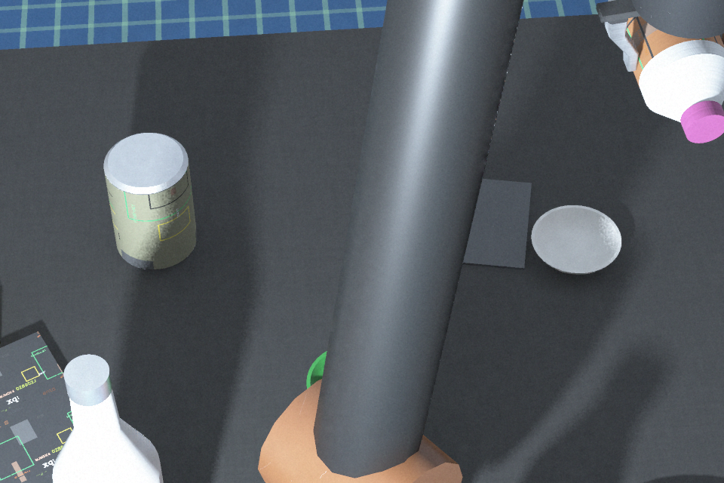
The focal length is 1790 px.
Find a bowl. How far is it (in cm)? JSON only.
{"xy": [576, 239], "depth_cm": 164.4}
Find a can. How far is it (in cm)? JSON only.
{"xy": [151, 200], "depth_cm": 155.2}
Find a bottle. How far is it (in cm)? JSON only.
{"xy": [681, 78], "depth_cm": 123.3}
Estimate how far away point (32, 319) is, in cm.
159.1
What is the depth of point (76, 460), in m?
1.227
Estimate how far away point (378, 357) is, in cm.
114.8
